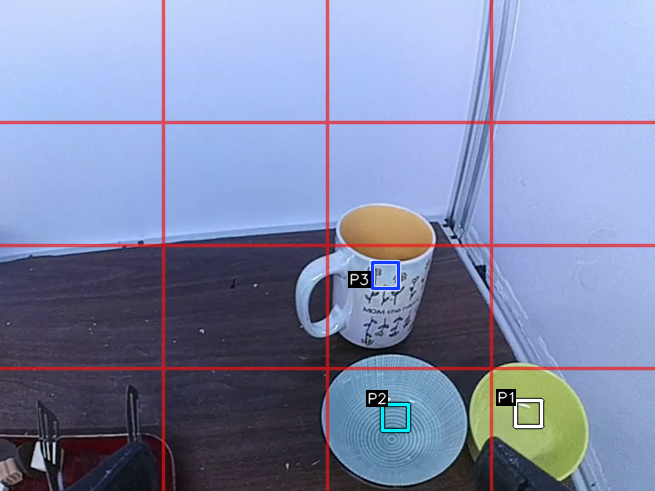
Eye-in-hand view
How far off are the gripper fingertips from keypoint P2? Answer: It measures 23.2 cm.
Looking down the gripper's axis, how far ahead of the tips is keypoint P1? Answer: 15.1 cm from the fingertips.
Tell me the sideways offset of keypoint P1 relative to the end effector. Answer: 20.2 cm to the right to line up with keypoint P1.
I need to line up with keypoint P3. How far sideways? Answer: 5.9 cm to the right, roughly.
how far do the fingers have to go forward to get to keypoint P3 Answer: Looks like 20.8 cm.
